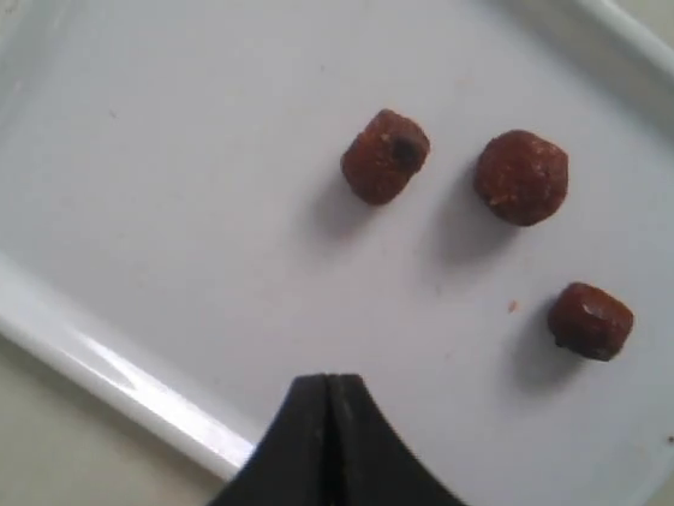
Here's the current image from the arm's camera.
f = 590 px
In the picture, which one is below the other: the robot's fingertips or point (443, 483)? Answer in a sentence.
In the picture, point (443, 483) is below the robot's fingertips.
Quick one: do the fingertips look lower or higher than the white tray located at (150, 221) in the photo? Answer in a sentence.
In the photo, the fingertips appear lower than the white tray located at (150, 221).
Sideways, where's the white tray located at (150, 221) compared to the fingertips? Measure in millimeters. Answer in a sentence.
Seen from the wrist camera, the white tray located at (150, 221) is offset from the fingertips by 57 mm left.
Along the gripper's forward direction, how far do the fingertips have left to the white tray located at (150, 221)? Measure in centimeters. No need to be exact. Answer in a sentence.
Ignoring sideways offset, the white tray located at (150, 221) is ahead of the fingertips along the tool axis by 9 cm.
